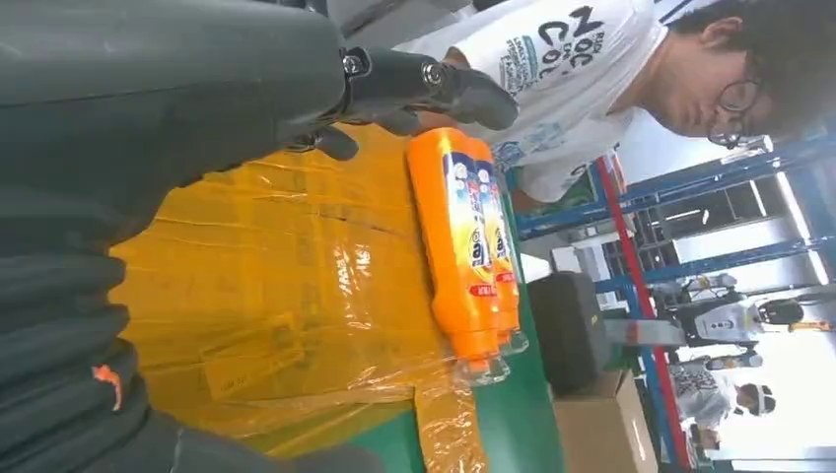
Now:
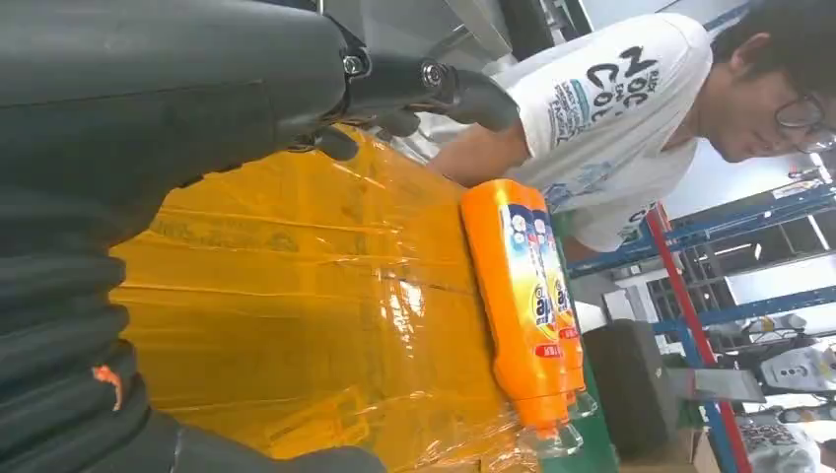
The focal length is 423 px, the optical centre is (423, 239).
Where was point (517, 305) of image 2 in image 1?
[454, 248]
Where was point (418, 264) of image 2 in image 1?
[359, 206]
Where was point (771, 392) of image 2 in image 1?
[702, 344]
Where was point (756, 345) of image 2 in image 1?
[695, 302]
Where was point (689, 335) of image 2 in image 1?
[634, 292]
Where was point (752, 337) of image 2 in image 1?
[691, 295]
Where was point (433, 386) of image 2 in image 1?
[370, 319]
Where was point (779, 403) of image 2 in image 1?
[707, 353]
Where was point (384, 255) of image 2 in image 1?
[324, 194]
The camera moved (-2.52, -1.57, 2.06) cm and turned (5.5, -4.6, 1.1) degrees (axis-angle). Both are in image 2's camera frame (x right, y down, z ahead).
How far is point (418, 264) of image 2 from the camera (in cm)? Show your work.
In image 1: (359, 206)
Lens distortion: small
With the camera's turn undone = (359, 206) rotated by (-5.5, 4.6, -1.1) degrees = (393, 248)
Shift in x = 393 - 418 = -25 px
Pixels from centre = 393 - 423 = -30 px
Depth = (focal length * move right - pixels from centre * move ahead) / shift = (423 * (-2.52) - (-30) * 2.06) / (-25) = (-1065.96 - (-61.8)) / (-25) = -1004.16 / (-25) = 40.2 cm
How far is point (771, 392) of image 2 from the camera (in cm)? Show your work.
In image 1: (702, 344)
Lens distortion: small
With the camera's turn undone = (702, 344) rotated by (-5.5, 4.6, -1.1) degrees = (766, 390)
Shift in x = 766 - 771 = -5 px, too small to triangulate
Estimated depth: about 245.6 cm
